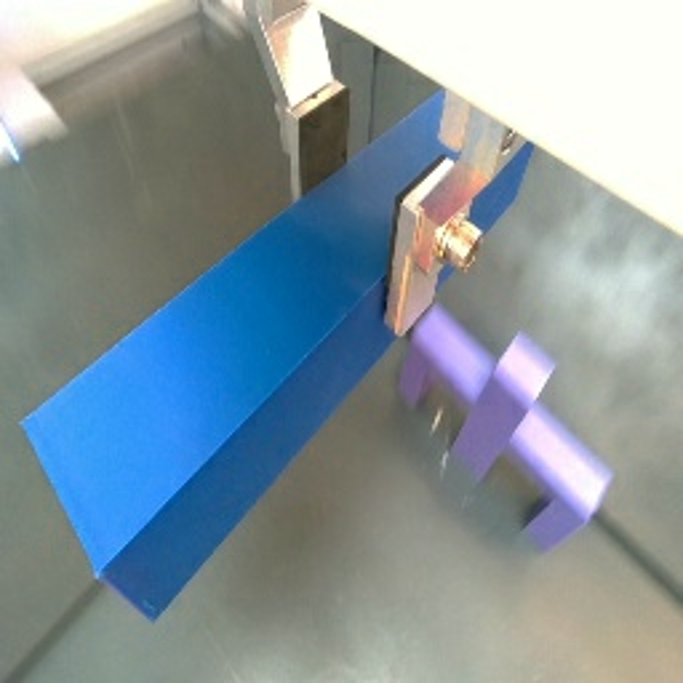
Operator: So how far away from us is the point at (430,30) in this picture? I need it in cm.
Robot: 7.0 cm.
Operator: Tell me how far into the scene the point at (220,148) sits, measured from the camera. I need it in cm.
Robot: 32.4 cm.
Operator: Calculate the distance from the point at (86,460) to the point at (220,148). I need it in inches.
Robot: 10.2 in.
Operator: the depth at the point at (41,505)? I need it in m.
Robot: 0.271 m.
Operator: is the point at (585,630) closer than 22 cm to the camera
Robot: No.
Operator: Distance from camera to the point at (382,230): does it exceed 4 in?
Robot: Yes.
